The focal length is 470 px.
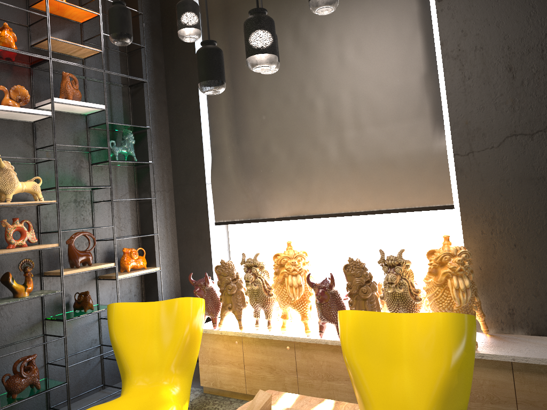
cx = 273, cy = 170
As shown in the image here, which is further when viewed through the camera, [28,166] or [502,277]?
[28,166]

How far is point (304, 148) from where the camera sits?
13.0 ft

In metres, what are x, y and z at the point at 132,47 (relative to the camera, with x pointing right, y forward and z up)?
(-1.41, 4.70, 1.23)

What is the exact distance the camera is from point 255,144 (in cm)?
420

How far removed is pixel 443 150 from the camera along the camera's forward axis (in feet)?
10.9

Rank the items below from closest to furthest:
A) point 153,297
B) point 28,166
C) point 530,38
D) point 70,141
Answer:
point 530,38
point 28,166
point 70,141
point 153,297

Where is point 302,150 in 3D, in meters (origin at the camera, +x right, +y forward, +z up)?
(0.24, 3.96, 0.17)

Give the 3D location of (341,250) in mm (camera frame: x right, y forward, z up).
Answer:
(588, 4080, -690)

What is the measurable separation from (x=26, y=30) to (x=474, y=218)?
3.70m

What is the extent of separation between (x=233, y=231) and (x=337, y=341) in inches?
75.4

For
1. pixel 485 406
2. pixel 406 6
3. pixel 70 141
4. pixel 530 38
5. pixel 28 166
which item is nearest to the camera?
pixel 485 406

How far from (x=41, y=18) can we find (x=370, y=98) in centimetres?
268

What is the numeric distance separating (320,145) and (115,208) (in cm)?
200

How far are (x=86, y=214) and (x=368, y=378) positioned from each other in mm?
2886

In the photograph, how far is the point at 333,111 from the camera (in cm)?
382

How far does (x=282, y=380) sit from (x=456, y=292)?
1442 mm

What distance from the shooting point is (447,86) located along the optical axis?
3.12 metres

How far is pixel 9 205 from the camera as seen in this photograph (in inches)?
138

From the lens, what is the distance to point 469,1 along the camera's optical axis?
306cm

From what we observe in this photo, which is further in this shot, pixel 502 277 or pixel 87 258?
pixel 87 258

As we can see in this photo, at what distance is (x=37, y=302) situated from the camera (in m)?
3.66

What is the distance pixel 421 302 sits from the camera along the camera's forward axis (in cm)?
288

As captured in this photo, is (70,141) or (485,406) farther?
(70,141)
